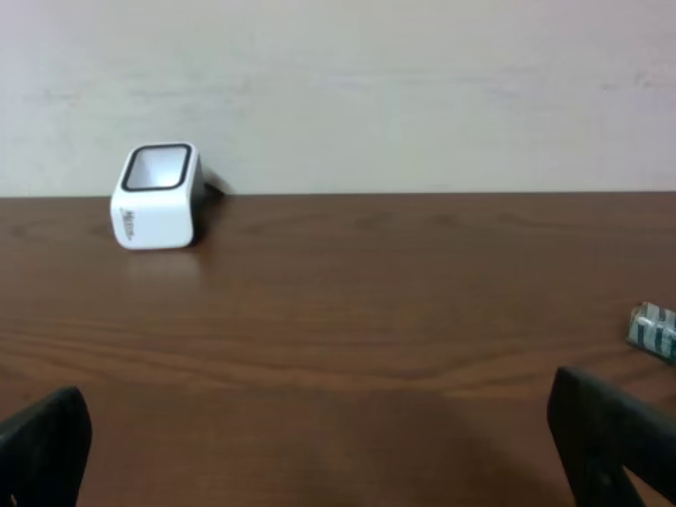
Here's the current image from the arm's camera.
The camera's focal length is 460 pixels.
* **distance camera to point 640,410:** 74 millimeters.
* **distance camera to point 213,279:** 441 millimeters.
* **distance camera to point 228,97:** 555 millimeters.
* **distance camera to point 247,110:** 562 millimeters.
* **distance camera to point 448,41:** 517 millimeters.
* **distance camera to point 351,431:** 293 millimeters.
